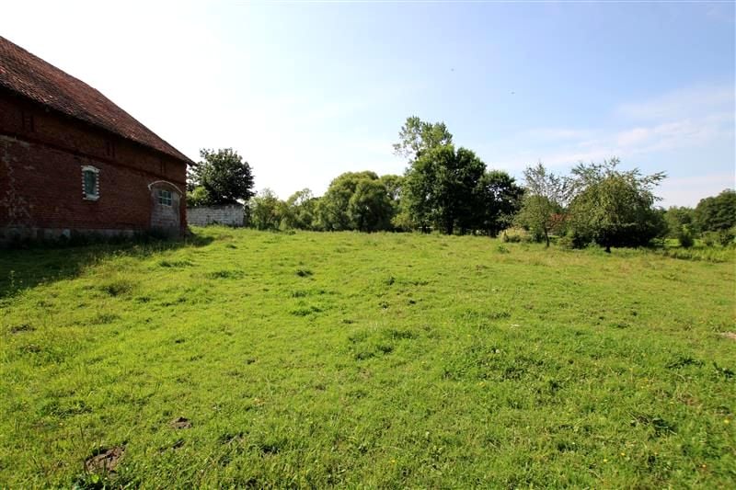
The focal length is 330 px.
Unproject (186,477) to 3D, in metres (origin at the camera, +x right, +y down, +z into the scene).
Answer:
(-1.56, 2.00, 2.84)

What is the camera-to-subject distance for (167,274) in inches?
371

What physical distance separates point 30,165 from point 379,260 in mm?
12547

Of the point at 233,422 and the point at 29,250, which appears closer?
the point at 233,422

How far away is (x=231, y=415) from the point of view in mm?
3650

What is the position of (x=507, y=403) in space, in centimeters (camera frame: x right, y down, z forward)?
(169, 192, 400)

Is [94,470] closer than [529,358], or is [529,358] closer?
[94,470]

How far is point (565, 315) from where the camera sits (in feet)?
23.1

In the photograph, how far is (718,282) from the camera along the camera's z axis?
489 inches

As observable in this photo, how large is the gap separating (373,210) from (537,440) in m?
42.5

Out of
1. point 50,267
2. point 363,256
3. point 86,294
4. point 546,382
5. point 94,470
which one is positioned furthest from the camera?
point 363,256

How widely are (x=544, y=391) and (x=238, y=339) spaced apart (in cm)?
467

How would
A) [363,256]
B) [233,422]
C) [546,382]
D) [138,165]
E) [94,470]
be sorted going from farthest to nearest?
[138,165] → [363,256] → [546,382] → [233,422] → [94,470]

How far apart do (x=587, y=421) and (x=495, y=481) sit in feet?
5.08

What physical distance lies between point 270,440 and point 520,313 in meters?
5.65

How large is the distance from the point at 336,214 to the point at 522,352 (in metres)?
44.1

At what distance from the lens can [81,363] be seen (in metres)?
4.66

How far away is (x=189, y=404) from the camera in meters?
3.85

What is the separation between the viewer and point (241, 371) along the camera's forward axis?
4590mm

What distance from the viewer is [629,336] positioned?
6.04 m

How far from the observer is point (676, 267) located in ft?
51.1

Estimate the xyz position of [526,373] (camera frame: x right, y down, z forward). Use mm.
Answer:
(2226, 1806, 4633)

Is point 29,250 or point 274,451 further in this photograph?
point 29,250
